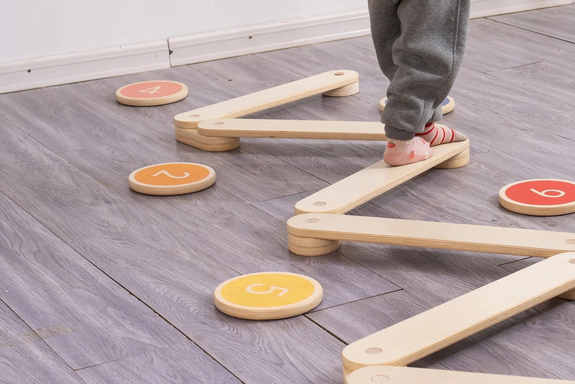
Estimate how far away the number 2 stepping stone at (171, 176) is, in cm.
265.2
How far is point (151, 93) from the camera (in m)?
3.11
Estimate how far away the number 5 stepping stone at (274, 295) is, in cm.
229.7
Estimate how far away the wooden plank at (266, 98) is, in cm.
297.8
